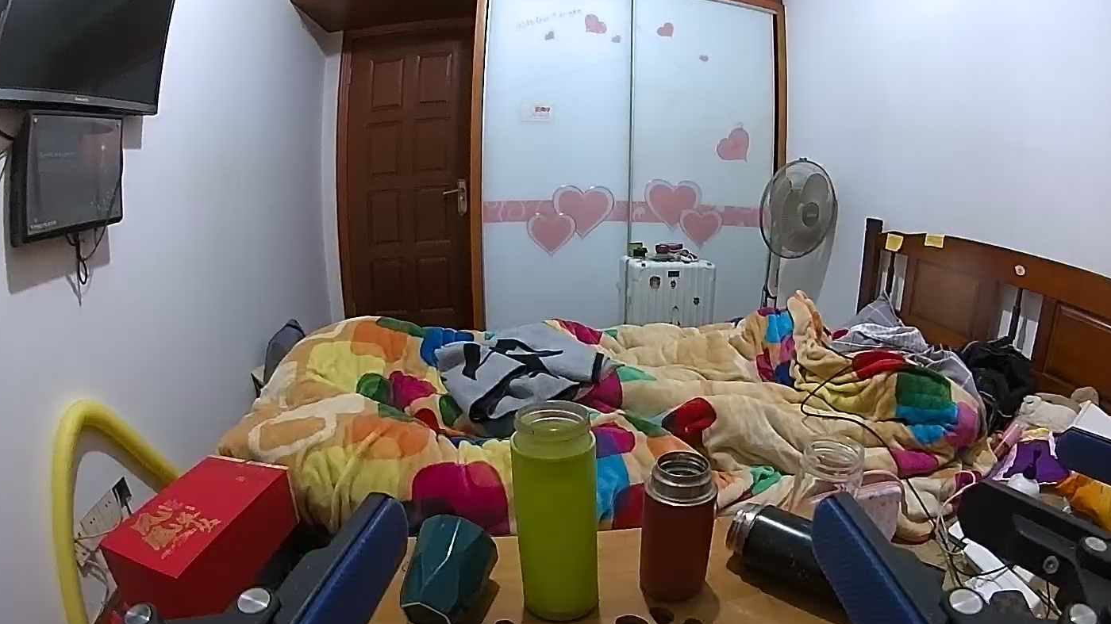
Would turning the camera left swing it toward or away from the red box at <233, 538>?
toward
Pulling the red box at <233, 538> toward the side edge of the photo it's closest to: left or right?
left
